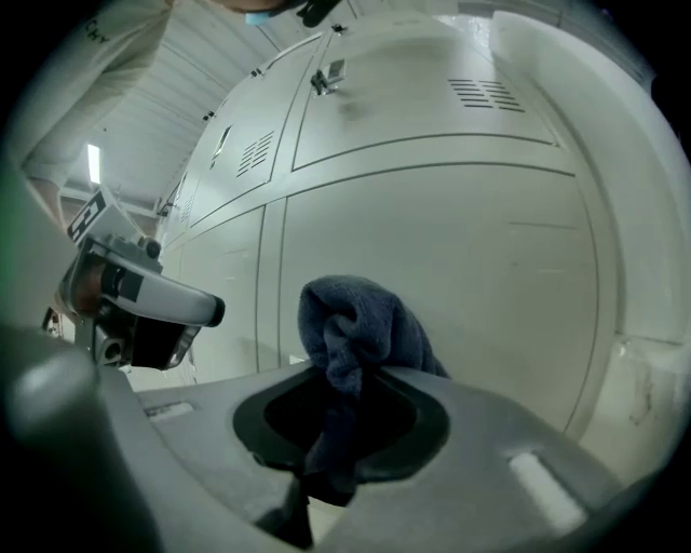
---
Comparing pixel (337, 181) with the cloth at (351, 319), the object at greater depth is pixel (337, 181).
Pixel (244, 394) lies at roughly 2.0 inches from the camera.
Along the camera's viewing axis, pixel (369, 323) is 3.1 inches out.
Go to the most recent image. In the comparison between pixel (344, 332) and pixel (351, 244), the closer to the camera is pixel (344, 332).
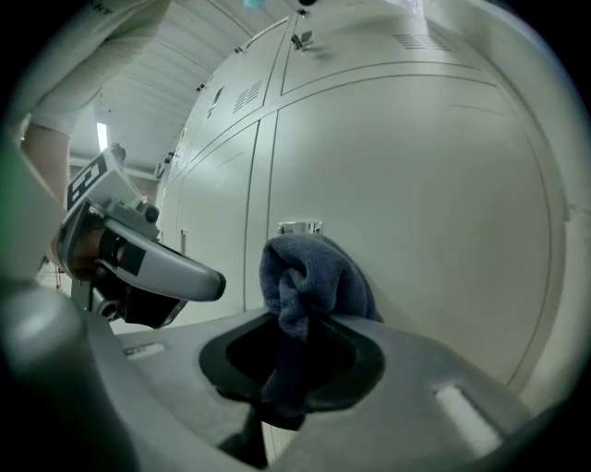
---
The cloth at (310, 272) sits 3.1 inches from the camera.
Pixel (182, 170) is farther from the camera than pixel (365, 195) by 9.6 inches.
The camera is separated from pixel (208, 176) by 8.6 inches.
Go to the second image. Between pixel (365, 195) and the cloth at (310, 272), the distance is 2.6 inches.
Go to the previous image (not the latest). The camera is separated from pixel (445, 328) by 3.4 inches.
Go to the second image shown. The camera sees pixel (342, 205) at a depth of 3.9 inches.
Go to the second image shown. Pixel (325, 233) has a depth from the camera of 4.2 inches.
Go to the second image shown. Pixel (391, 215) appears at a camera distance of 3.2 inches.
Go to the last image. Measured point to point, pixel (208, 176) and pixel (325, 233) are 9.4 inches apart.
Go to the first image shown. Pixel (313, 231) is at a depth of 5.1 inches.
